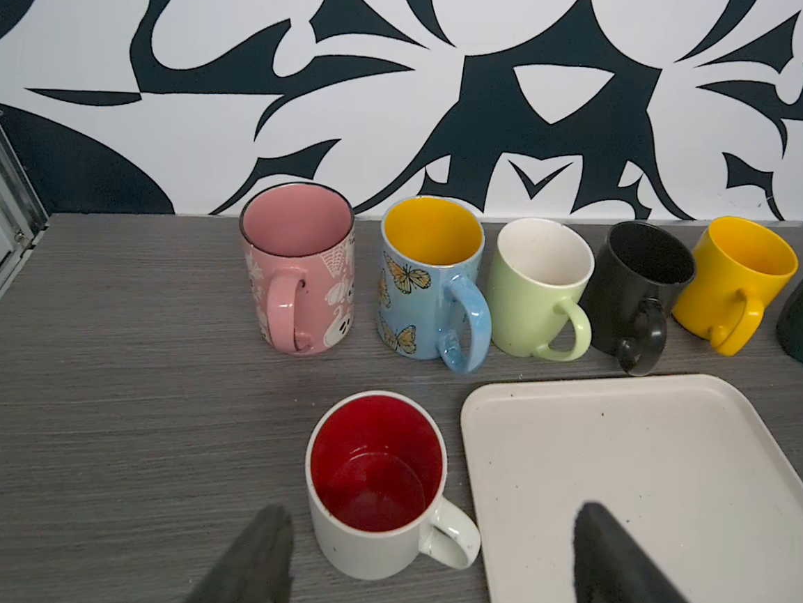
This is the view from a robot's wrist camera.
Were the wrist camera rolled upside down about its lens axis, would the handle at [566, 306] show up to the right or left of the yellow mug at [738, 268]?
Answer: right
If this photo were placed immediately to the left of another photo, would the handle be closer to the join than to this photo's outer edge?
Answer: yes
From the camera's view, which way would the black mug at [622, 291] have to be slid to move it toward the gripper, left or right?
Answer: left
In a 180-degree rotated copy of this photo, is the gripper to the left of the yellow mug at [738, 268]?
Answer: no
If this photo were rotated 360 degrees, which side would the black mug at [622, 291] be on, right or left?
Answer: right
